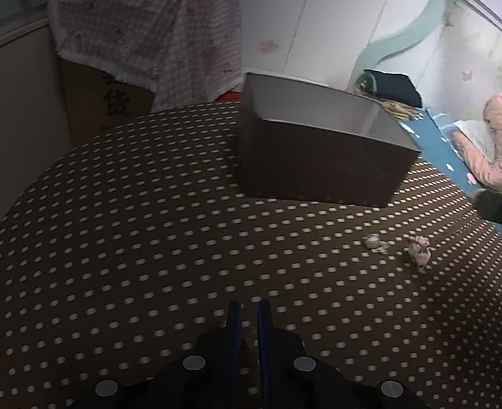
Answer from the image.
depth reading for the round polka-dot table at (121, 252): 16.7 centimeters
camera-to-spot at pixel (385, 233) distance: 22.4 centimeters
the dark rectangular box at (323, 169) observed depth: 20.8 centimeters
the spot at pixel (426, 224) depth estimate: 24.8 centimeters
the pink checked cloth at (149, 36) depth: 64.3 centimeters
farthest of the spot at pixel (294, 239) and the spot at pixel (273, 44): The spot at pixel (273, 44)
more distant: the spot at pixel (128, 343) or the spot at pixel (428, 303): The spot at pixel (428, 303)
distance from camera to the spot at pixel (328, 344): 14.6 centimeters
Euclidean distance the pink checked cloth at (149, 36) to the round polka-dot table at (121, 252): 71.5 centimeters
